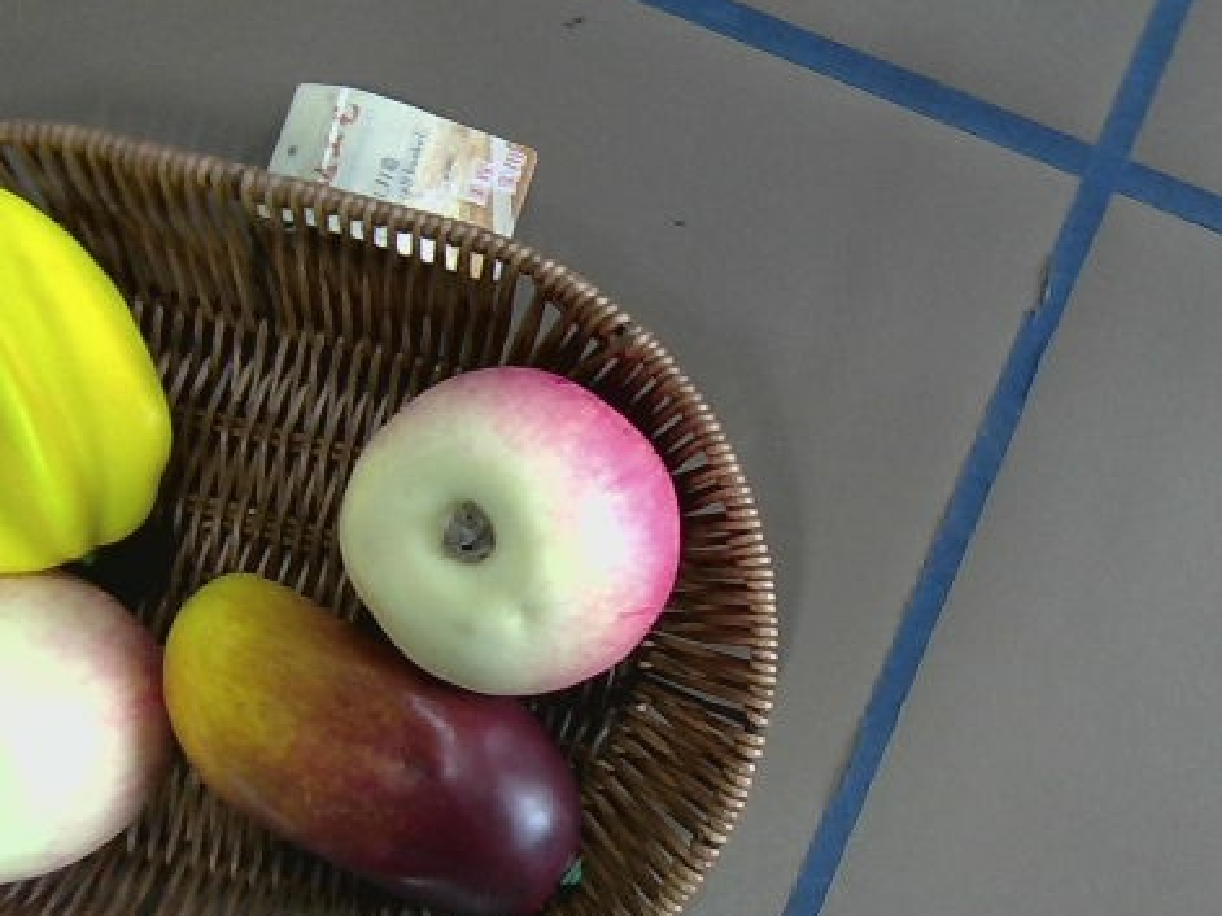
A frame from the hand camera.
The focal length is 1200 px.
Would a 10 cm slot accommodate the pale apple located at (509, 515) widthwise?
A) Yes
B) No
A
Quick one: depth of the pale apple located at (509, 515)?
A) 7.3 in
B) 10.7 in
B
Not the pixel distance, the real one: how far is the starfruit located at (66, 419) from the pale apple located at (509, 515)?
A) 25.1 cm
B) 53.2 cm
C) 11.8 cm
C
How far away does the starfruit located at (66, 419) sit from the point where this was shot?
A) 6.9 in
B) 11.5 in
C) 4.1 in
B
